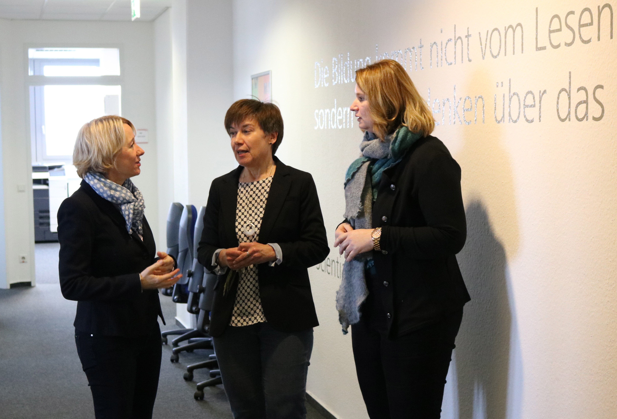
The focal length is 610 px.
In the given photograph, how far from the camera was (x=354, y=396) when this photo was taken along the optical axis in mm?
3168

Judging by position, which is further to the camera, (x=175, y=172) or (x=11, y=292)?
(x=11, y=292)

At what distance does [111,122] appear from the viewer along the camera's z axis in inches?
83.2

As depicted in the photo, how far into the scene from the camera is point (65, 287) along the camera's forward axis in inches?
76.4

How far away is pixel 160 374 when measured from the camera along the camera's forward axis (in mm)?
4414

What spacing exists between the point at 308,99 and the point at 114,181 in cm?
169

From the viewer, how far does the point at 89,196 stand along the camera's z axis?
6.67 ft

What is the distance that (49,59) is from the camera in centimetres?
1189

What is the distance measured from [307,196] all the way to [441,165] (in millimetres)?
546

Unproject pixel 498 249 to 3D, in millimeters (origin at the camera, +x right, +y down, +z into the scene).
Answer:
(635, 134, 2047)

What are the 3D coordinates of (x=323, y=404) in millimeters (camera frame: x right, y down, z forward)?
(91, 1150, 3613)

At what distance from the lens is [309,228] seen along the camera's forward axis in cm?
216

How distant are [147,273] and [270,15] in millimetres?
2678

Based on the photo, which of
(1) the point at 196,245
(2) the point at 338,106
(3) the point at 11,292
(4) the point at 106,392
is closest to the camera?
(4) the point at 106,392

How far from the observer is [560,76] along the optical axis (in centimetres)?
174

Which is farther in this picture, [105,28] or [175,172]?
[105,28]

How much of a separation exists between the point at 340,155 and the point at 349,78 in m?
0.40

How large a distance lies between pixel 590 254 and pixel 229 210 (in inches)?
46.0

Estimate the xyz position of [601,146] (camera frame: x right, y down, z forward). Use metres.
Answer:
(0.78, -0.17, 1.62)

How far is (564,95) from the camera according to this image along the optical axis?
5.68ft

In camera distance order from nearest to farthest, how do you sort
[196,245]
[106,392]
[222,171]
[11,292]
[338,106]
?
[106,392] → [338,106] → [196,245] → [222,171] → [11,292]

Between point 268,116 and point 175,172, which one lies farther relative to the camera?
point 175,172

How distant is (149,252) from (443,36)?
1345 millimetres
